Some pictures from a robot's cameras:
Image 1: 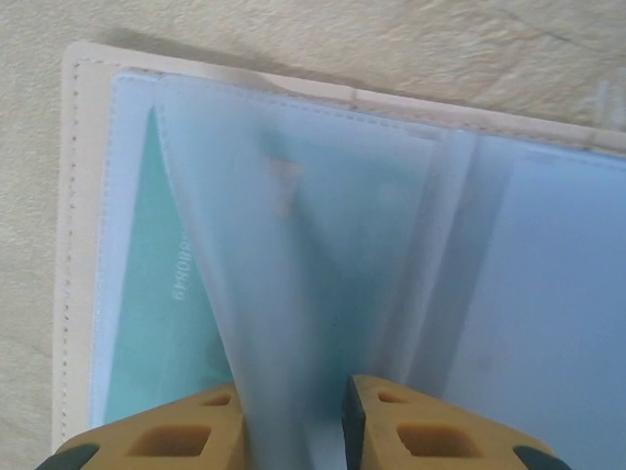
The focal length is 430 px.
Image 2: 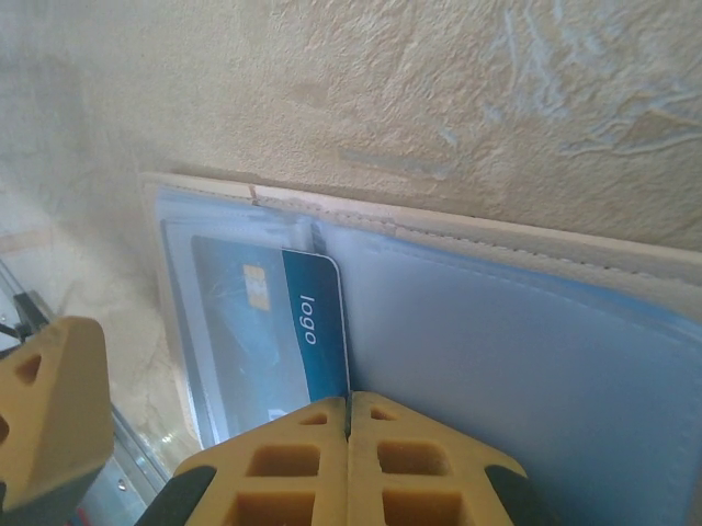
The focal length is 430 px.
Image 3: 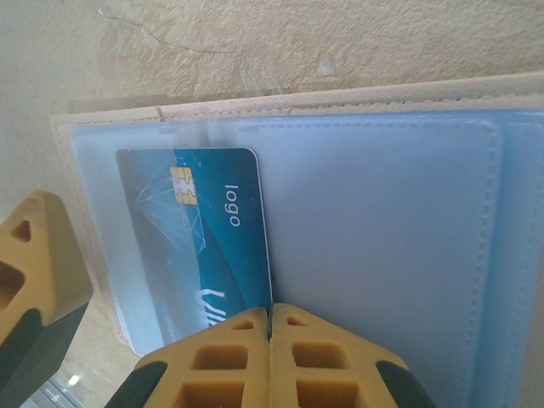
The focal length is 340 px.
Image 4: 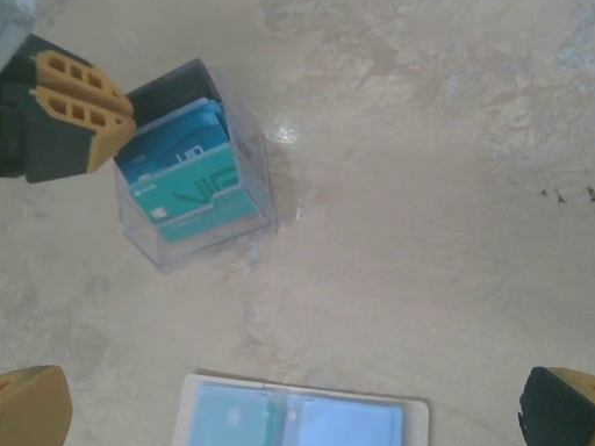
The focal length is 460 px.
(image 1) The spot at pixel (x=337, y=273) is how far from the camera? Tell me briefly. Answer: That's 0.089 m.
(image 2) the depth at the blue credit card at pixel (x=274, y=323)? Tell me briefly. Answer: The depth is 0.109 m.
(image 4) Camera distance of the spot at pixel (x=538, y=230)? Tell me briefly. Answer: About 0.262 m.
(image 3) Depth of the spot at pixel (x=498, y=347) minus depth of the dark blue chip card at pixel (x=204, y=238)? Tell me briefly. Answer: I'd say -0.034 m.
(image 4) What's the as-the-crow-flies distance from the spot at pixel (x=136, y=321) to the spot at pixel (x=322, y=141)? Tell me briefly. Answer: I get 0.201 m.
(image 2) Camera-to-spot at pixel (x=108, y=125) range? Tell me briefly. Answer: Around 0.162 m.
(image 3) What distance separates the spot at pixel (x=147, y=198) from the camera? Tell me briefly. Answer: Maybe 0.114 m.
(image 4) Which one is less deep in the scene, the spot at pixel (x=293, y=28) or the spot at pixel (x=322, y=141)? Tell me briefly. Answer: The spot at pixel (x=322, y=141) is in front.
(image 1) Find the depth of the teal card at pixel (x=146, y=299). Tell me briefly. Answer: Depth: 0.099 m.
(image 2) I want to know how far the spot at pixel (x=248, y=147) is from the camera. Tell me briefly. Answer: 0.105 m, roughly.
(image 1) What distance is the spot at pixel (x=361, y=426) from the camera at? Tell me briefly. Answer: 0.077 m or so.
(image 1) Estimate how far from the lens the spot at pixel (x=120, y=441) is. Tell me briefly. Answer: Approximately 0.064 m.
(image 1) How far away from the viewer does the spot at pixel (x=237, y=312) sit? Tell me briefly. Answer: About 0.090 m.
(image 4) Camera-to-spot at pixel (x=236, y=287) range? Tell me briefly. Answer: It's 0.330 m away.
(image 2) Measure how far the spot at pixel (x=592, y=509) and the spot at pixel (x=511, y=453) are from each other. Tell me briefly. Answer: I get 0.013 m.
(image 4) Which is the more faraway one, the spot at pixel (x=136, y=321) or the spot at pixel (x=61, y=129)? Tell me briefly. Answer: The spot at pixel (x=136, y=321) is further away.
